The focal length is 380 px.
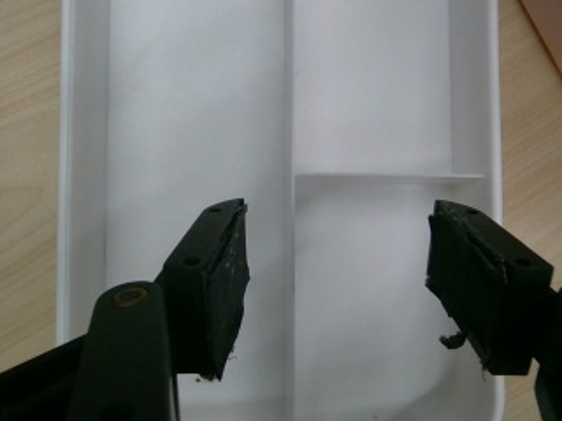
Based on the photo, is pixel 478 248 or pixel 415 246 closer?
pixel 478 248

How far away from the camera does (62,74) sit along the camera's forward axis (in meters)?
0.157

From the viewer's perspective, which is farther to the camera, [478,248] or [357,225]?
[357,225]

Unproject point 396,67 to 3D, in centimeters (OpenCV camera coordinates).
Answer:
(5.2, -6.4, 16.6)

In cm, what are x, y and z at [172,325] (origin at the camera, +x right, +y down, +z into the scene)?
(-2.1, 2.2, 7.5)

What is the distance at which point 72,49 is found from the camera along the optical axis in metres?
0.158

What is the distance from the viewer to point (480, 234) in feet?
0.269

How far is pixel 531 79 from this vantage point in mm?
169

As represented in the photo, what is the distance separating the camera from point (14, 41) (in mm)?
158

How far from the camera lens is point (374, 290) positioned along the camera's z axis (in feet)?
0.535

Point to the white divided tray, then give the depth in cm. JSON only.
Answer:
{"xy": [201, 97], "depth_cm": 16.2}

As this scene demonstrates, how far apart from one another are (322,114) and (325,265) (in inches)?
2.56

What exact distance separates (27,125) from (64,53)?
0.106ft

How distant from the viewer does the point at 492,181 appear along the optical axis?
0.520 ft

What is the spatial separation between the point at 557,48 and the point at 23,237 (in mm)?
241

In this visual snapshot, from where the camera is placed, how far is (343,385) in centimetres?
16.1

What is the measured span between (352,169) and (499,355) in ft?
0.336
